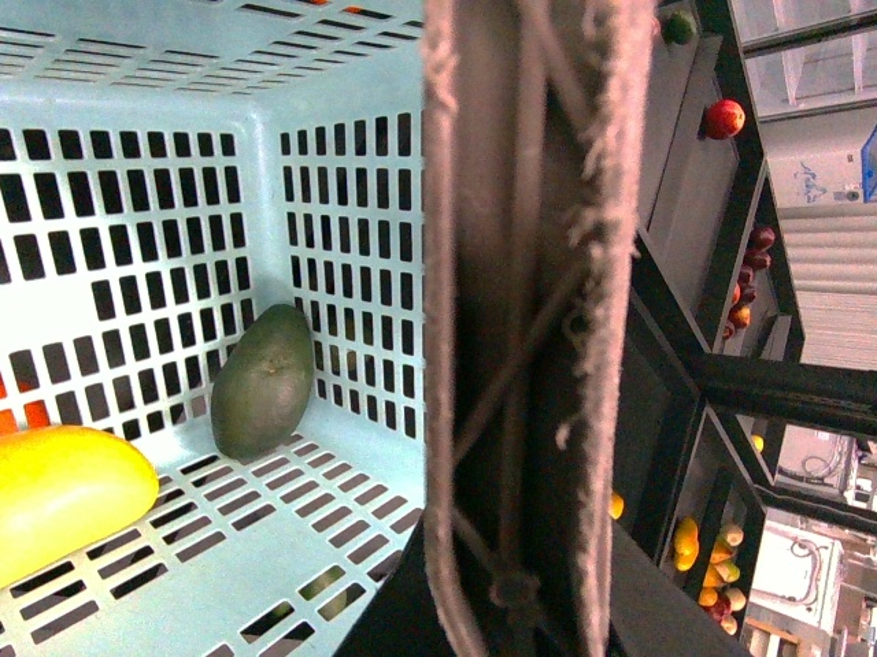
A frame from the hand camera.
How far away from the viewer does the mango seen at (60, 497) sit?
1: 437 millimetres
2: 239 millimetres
2
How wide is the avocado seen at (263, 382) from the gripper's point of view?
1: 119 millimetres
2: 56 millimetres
2
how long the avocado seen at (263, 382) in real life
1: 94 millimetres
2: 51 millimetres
1
